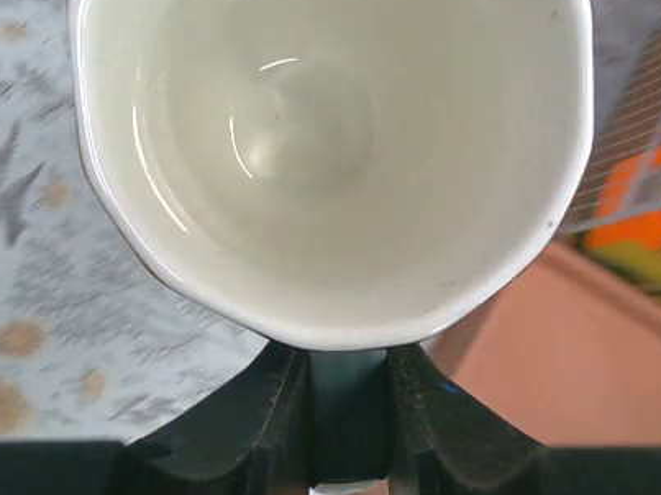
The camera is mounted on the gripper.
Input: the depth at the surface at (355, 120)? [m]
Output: 0.133 metres
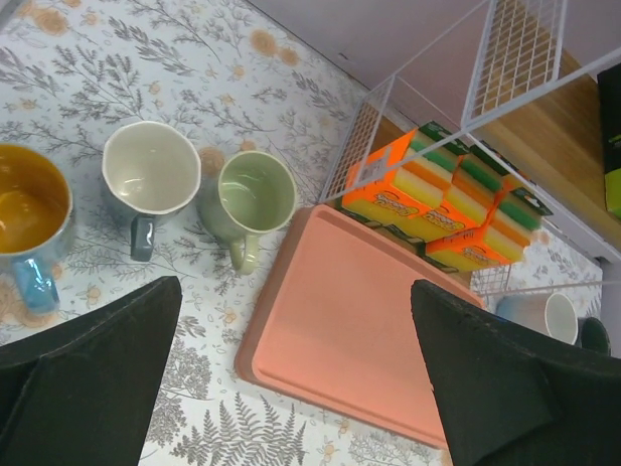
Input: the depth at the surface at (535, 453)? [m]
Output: 0.073 metres
